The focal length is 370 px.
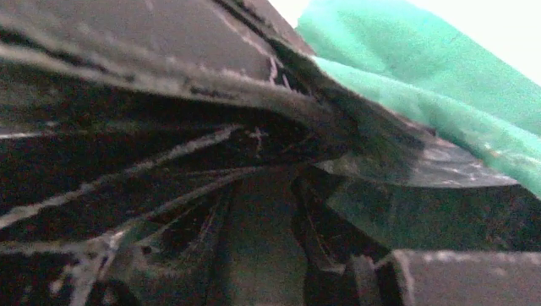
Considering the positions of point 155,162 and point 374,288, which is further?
point 155,162

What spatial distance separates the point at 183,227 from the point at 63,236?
1.33 inches

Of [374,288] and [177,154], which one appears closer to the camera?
[374,288]

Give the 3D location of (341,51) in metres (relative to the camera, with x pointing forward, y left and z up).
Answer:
(0.103, -0.020, 0.029)

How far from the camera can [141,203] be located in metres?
0.07

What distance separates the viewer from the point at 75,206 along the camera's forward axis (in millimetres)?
60

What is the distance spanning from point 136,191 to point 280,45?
3.5cm

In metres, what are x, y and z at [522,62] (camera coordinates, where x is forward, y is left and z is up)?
(0.325, -0.226, 0.082)

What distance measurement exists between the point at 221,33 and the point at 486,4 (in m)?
0.38

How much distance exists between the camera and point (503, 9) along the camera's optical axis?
0.34m

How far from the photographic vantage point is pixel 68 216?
6.0 cm

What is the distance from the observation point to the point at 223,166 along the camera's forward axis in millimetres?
68

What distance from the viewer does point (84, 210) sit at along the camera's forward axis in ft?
0.20

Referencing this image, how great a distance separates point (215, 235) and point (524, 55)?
1.165 ft

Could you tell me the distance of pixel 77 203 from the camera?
0.197 ft

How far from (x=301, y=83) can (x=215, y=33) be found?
0.02m

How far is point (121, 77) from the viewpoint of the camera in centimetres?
4.0

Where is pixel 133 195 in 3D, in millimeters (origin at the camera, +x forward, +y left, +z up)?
(63, 24, -7)

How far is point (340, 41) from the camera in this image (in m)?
0.10

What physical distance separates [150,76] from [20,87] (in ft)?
0.04

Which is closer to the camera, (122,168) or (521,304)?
(521,304)
